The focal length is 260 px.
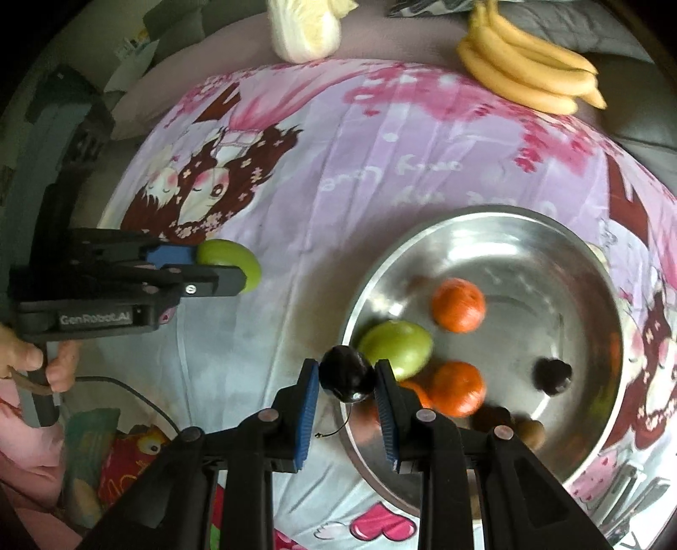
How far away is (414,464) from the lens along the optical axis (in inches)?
2.44

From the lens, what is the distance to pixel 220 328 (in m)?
0.227

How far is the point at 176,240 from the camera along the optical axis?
276 mm

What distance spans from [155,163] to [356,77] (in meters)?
0.356

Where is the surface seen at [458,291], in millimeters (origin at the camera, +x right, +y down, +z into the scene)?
(73, -3, 154)

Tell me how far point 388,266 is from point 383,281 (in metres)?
0.010

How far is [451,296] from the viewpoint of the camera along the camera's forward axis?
0.506 feet

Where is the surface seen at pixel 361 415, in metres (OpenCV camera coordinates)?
(0.013, 0.082, 0.166)

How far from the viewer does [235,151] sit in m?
0.275

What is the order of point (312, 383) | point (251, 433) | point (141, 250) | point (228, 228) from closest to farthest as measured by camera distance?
point (251, 433) < point (312, 383) < point (141, 250) < point (228, 228)

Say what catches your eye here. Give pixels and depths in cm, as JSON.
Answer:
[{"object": "glossy dark plum", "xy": [347, 374], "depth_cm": 10.6}, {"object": "bowl", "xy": [550, 236], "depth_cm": 14.3}]

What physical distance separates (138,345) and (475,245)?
39.4cm

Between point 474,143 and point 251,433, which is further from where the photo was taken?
point 474,143

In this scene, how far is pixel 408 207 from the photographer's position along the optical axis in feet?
0.663

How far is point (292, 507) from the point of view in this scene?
17.4 centimetres

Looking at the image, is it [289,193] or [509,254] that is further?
[289,193]

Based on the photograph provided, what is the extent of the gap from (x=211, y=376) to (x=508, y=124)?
402 mm

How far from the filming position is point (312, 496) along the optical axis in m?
0.173
